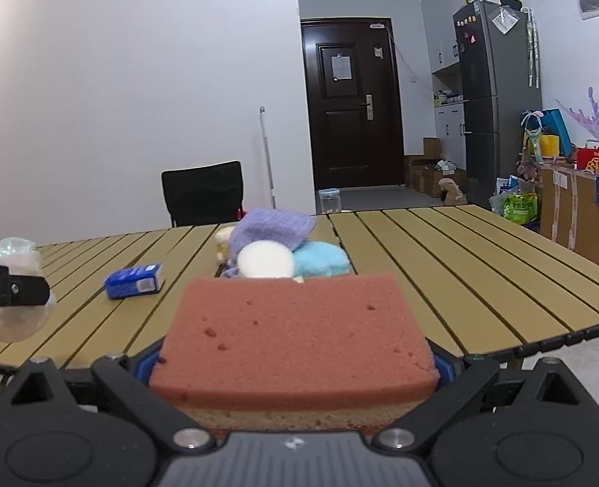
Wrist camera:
Query: Between pixel (327, 96) and pixel (516, 106), what's closest to the camera? Answer in a sentence.
Result: Pixel (516, 106) is nearer the lens.
Query: Depth reading at the pink sponge near (295, 338)? Tell me briefly.
Result: 0.11 m, roughly.
Query: What's the distance from my viewpoint to pixel (364, 50)? Tell me briefly.
Result: 3.73 m from the camera.
Query: How much depth separates pixel (300, 365) from pixel (193, 145)? Tell me briefly.
Result: Around 1.74 m, I think.
Query: Guess how far pixel (57, 200) is from the lens. Tell me briefly.
Result: Roughly 1.89 m from the viewpoint.
